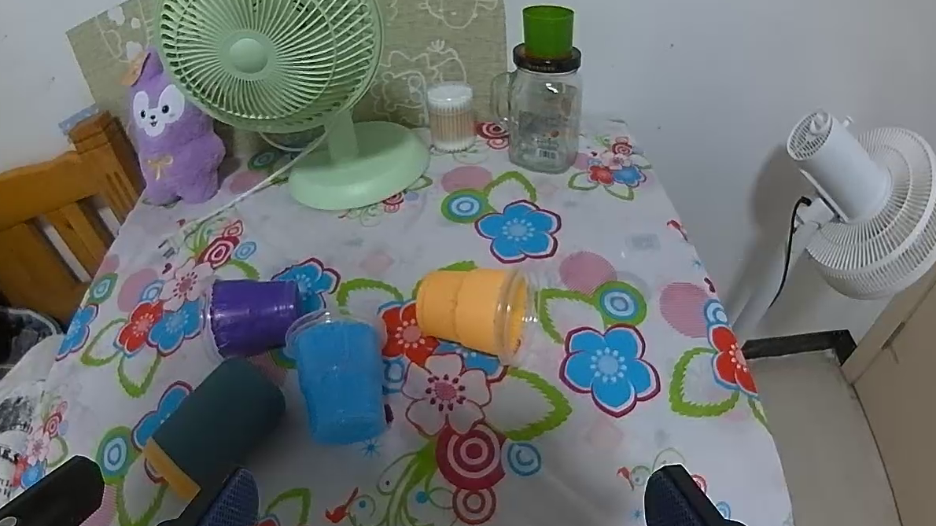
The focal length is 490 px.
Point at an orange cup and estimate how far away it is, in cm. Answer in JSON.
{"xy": [473, 311], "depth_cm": 34.3}
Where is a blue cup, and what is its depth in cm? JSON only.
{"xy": [340, 382], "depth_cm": 32.0}
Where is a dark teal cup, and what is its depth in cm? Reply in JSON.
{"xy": [217, 420], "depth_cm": 31.2}
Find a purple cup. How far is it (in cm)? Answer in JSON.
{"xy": [253, 314], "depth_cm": 36.9}
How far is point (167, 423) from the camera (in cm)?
30.7
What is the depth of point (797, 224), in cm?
57.1
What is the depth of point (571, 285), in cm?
42.3
